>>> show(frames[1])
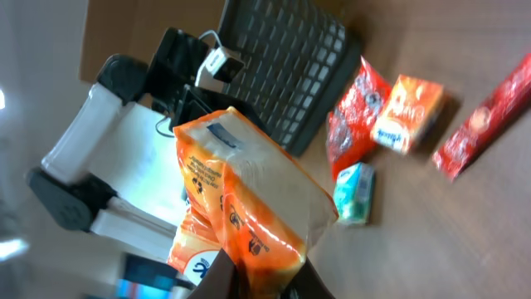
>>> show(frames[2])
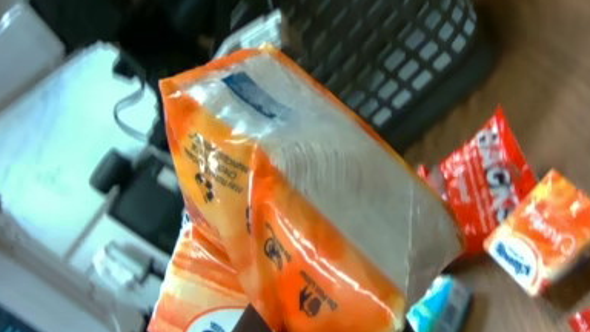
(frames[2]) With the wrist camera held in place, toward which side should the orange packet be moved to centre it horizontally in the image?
left
